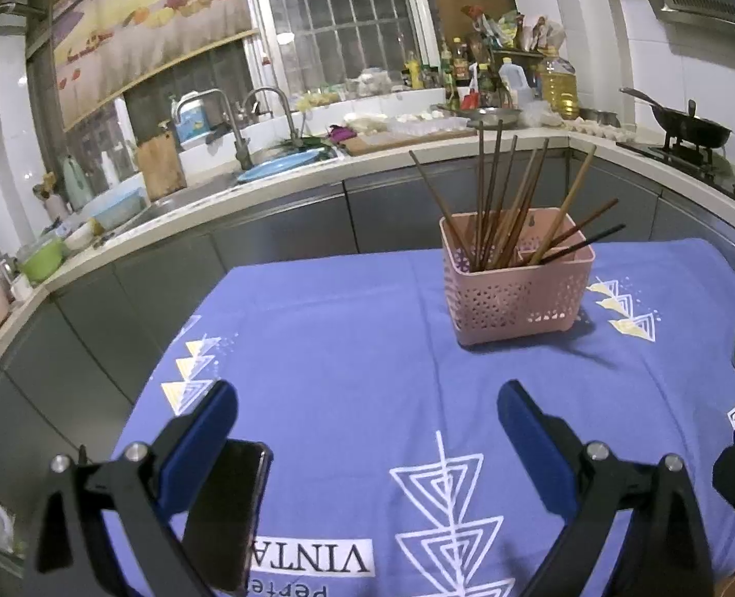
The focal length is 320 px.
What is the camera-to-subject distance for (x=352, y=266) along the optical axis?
0.530 m

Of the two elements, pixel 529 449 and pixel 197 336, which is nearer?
pixel 529 449

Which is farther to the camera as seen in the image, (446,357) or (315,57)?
(315,57)

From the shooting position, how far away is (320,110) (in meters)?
1.073

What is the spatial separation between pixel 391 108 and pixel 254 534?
4.400ft

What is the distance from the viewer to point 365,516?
221 mm

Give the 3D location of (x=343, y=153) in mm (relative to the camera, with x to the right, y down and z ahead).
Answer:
(-68, -405, 827)

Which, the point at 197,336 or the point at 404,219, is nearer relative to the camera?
the point at 197,336

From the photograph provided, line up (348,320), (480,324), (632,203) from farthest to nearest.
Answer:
1. (632,203)
2. (348,320)
3. (480,324)

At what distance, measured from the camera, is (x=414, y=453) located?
0.850 ft

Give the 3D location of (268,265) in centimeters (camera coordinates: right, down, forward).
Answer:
(-18.8, -6.4, 58.9)

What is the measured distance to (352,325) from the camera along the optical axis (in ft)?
1.337

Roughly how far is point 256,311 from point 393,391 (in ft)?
0.856

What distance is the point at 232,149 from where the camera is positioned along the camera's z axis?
3.548 ft

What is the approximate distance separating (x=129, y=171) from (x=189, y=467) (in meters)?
1.535

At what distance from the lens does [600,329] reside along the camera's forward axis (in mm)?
316

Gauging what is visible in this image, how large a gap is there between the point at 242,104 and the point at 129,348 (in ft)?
3.174

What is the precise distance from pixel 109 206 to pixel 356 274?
110.5 centimetres

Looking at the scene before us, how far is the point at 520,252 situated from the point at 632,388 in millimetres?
201

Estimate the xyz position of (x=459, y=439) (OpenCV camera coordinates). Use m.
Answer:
(0.084, 0.128, 0.261)

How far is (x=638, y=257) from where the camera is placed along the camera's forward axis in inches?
16.13

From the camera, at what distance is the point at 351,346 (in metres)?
0.377

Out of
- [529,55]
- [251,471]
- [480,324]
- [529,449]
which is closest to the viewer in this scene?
[529,449]
